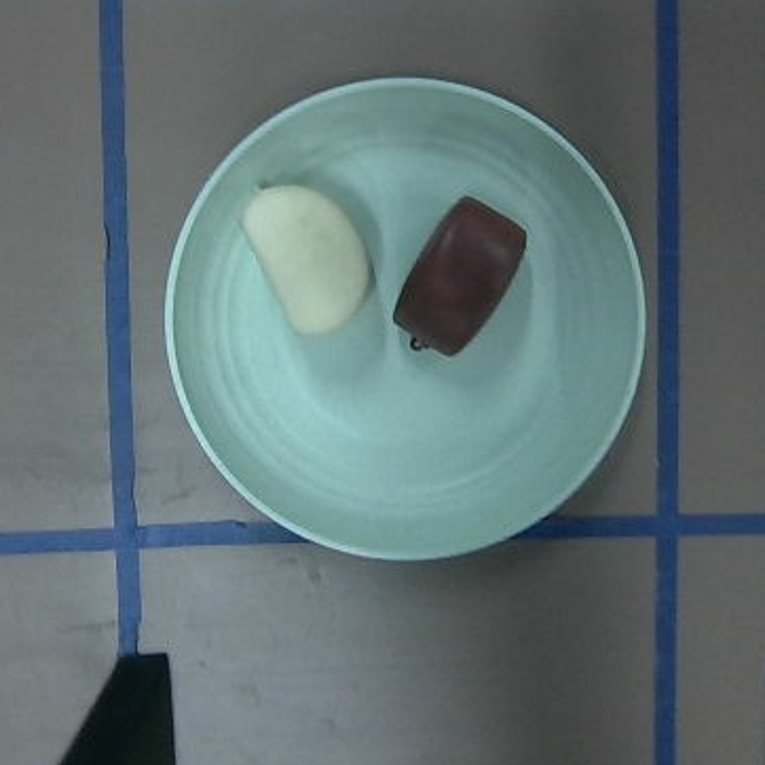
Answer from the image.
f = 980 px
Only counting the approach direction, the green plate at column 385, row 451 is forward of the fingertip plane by 27.2cm.
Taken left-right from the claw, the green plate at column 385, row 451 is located 1.4cm left.
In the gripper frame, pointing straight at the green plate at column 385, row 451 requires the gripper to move down.
